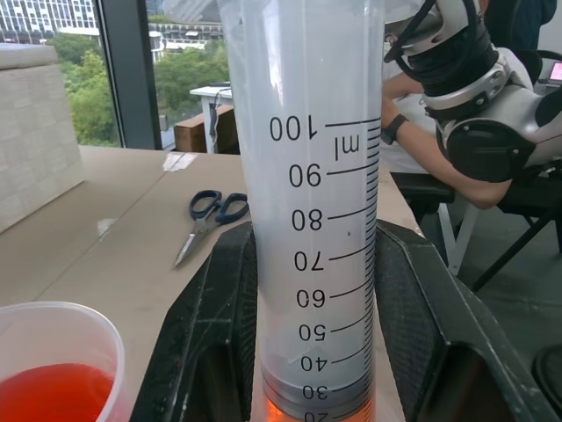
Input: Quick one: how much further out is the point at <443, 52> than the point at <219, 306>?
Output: 0.178 m behind.
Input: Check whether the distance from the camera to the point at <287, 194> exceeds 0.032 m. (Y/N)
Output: Y
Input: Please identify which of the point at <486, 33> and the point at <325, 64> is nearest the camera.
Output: Closer: the point at <325, 64>
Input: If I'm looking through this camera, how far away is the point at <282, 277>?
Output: Depth: 0.085 m.
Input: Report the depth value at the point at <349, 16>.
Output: Somewhere near 0.068 m.
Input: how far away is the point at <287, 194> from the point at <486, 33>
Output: That's roughly 0.253 m.
